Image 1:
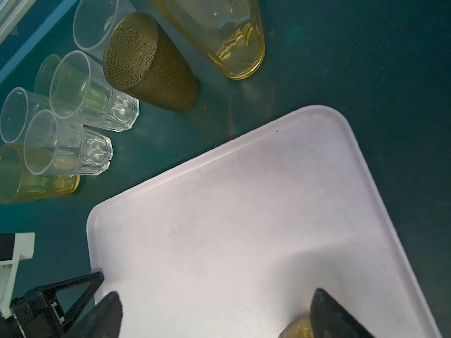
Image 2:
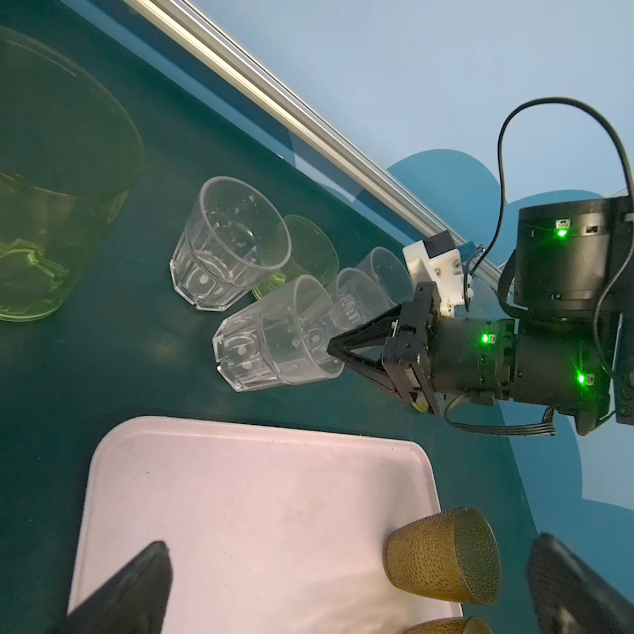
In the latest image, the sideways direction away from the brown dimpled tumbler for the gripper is left.
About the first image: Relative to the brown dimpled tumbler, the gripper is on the right.
